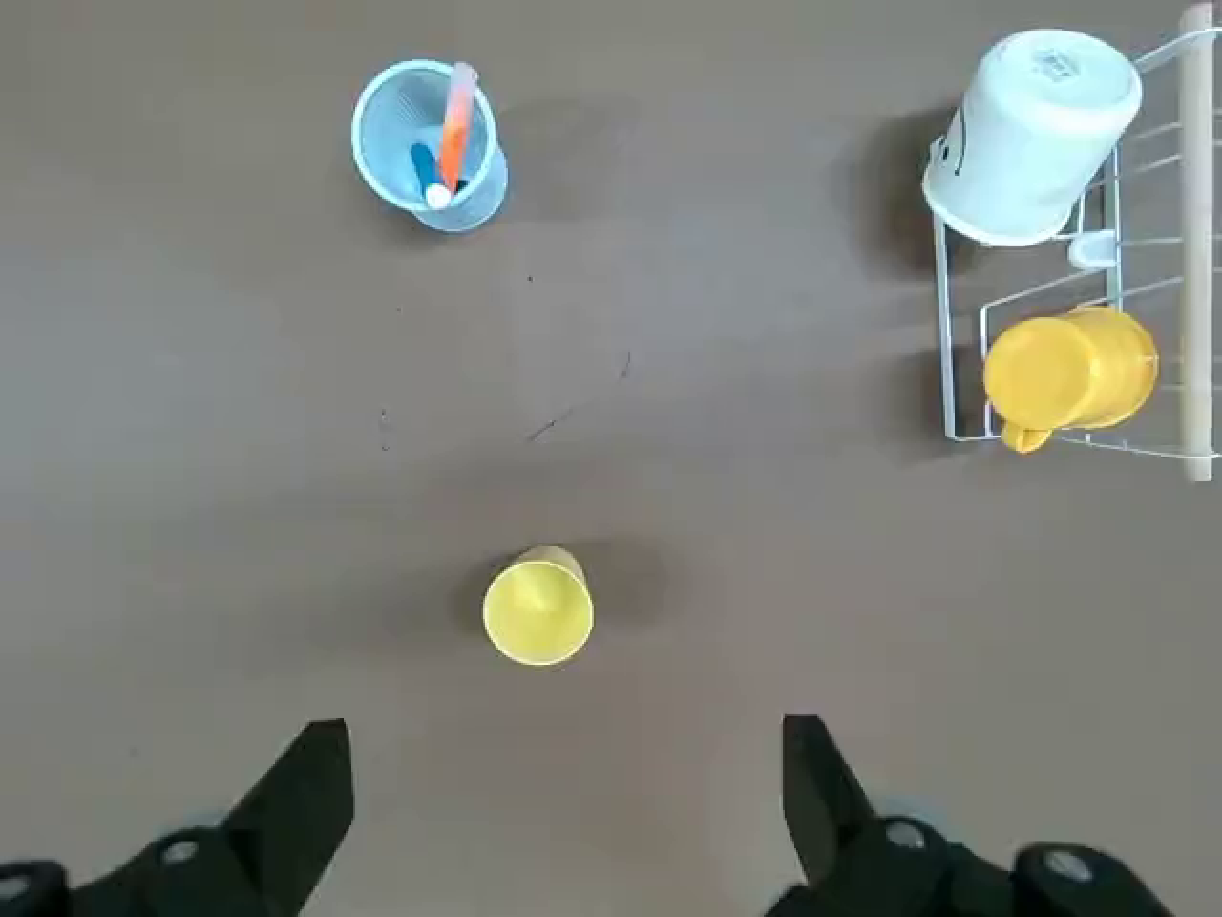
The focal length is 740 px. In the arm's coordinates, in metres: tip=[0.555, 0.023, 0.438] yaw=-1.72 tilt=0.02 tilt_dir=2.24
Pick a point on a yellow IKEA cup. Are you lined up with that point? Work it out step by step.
Yellow IKEA cup: pixel (1079, 367)
Going straight down, the gripper lands at: (610, 461)
Offset right in the picture ≈ 0.265 m
Offset up in the picture ≈ 0.071 m
Picture right, in the arm's axes = (cos(yaw), sin(yaw)) = (cos(-1.72), sin(-1.72)) = (-0.149, -0.989)
Picture up, in the arm's axes = (-sin(yaw), cos(yaw)) = (0.989, -0.149)
Move = offset right × picture right + offset up × picture up = 0.265 × (-0.149, -0.989) + 0.071 × (0.989, -0.149) = (0.031, -0.273) m
Target = tip + move = (0.555, 0.023) + (0.031, -0.273) = (0.586, -0.250) m
Length of the move = √(0.031² + (-0.273)²) = 0.275 m
Lined up (within 0.02 m)? 0.275 ≥ 0.02, so no
